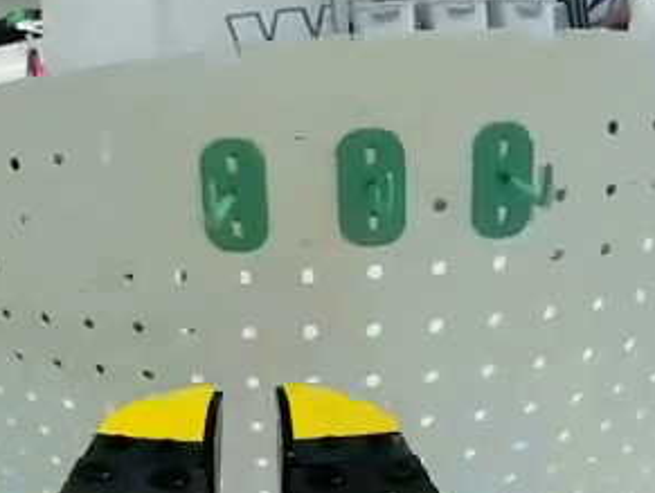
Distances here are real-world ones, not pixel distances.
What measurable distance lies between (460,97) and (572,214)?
2.71 inches

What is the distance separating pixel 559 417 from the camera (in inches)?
8.31

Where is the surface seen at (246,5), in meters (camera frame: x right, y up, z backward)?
(-0.416, 1.305, -2.324)

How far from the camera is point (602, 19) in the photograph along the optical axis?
2262 millimetres

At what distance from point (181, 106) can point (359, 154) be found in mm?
69

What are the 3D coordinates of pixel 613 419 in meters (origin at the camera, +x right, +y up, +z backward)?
(0.157, -0.099, -0.213)

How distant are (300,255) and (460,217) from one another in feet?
0.208

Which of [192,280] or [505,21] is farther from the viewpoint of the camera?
[505,21]

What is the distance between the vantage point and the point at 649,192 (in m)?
0.175

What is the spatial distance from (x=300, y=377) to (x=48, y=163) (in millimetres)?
143

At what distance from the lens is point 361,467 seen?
82mm

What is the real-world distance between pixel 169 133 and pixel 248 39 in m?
2.478

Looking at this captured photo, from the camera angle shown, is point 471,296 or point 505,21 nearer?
point 471,296

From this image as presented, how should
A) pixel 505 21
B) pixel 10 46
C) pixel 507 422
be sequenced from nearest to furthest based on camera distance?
pixel 507 422 < pixel 505 21 < pixel 10 46

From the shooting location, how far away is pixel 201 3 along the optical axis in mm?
2315

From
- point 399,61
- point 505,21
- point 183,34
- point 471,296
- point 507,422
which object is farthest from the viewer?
point 183,34

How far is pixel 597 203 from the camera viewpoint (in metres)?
0.177

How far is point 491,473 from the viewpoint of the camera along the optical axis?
223 mm

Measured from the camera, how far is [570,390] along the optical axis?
0.675ft

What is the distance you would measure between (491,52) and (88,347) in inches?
8.53

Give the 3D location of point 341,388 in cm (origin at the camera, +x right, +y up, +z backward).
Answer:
(0.7, -6.3, -20.5)

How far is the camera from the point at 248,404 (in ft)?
0.686

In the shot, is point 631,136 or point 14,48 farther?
point 14,48
